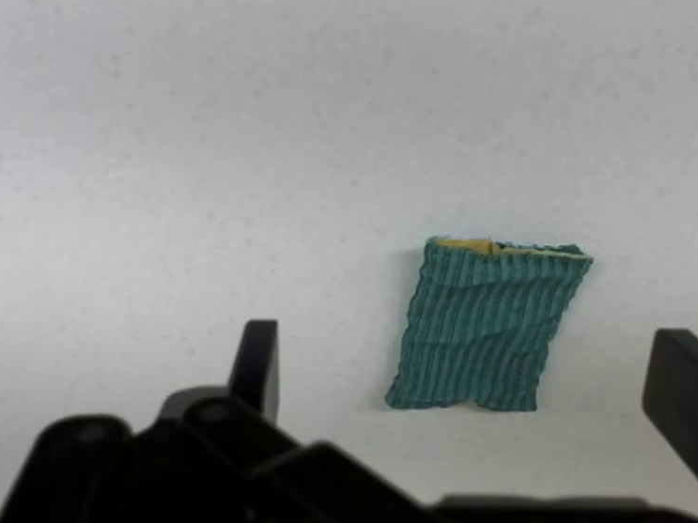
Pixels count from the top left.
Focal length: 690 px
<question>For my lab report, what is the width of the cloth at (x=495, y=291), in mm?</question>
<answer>Somewhere near 77 mm.</answer>
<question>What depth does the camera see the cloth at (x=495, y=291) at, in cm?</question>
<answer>34.4 cm.</answer>
